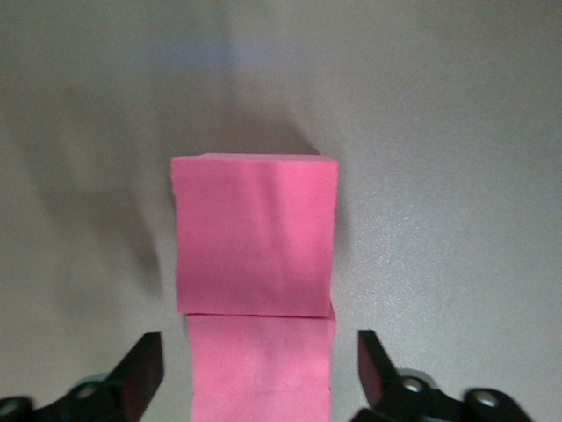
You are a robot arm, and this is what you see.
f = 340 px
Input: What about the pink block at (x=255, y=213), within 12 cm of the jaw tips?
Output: Yep
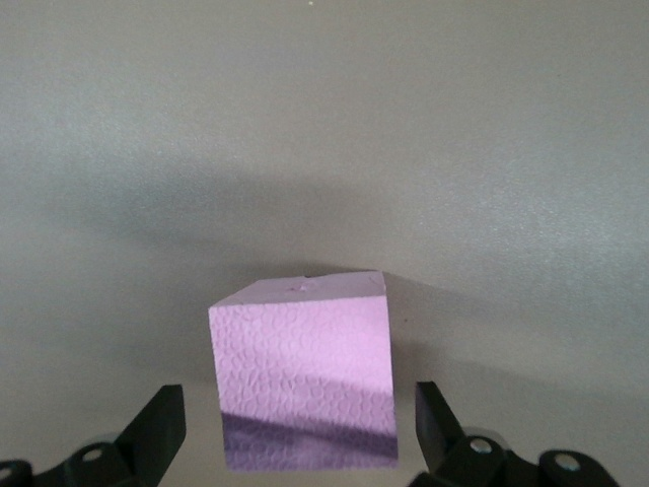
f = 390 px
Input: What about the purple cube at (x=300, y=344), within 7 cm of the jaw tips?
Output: Yep
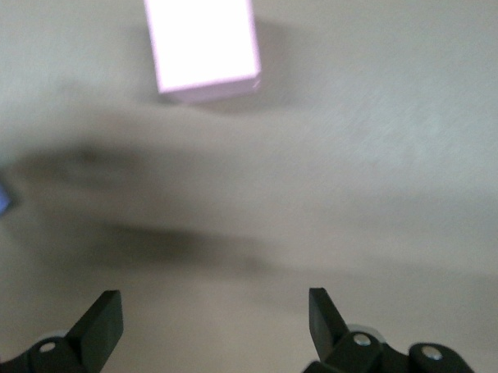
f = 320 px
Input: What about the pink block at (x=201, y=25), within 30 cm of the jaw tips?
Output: Yep
